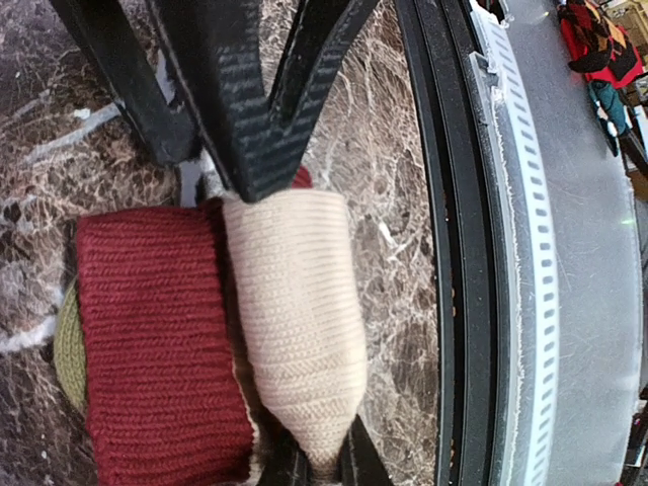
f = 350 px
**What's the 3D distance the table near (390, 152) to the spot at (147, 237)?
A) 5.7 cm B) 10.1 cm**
B) 10.1 cm

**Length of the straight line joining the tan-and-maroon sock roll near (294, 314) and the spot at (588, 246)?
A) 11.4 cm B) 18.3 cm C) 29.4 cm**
C) 29.4 cm

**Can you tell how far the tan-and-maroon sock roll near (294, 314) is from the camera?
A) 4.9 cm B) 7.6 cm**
B) 7.6 cm

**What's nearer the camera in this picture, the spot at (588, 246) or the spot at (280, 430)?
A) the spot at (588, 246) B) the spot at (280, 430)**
B) the spot at (280, 430)

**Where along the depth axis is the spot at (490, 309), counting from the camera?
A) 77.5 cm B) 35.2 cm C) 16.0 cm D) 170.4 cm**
C) 16.0 cm

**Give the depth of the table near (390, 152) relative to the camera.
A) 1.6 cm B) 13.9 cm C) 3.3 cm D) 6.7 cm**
B) 13.9 cm

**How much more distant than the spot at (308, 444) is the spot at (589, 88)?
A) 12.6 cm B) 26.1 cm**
B) 26.1 cm

